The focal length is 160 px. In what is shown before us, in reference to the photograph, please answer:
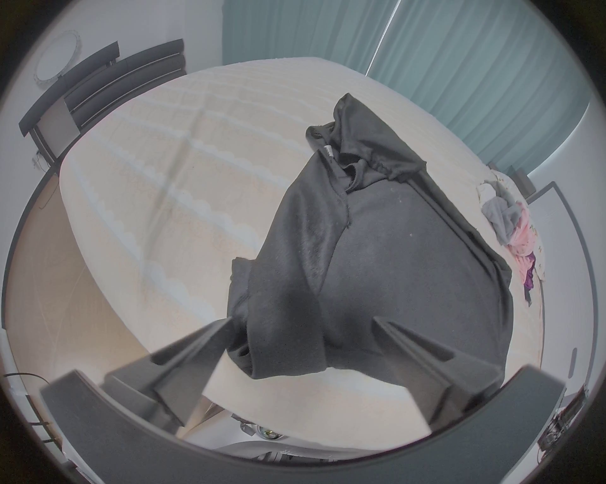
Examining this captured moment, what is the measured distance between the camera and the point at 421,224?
0.659 ft

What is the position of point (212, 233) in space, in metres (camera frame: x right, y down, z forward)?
(-0.084, -0.008, 0.142)

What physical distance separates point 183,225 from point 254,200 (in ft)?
0.251

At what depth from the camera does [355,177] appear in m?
0.190

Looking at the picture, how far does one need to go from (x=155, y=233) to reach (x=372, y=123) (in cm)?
31.1

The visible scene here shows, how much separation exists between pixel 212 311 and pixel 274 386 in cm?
7.9

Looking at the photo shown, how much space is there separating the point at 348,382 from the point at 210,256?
0.167m

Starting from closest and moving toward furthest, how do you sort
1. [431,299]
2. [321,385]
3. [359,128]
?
[321,385], [431,299], [359,128]

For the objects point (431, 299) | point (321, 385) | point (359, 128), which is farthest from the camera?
point (359, 128)

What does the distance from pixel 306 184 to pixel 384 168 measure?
0.438ft

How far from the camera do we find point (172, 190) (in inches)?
5.83

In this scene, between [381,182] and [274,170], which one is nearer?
[274,170]

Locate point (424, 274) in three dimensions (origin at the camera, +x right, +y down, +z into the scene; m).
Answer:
(0.148, 0.039, 0.169)

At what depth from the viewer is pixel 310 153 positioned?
216mm

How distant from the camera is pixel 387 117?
0.369 meters

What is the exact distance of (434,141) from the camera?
409 millimetres

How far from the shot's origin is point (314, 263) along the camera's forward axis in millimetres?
140

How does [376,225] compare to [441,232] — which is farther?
[441,232]

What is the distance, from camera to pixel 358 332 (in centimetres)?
12.7

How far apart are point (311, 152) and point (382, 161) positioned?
106 mm

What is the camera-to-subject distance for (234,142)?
0.197 m

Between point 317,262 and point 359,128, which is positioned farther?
point 359,128

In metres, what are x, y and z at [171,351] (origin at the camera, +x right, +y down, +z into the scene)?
(-0.056, 0.047, 0.050)
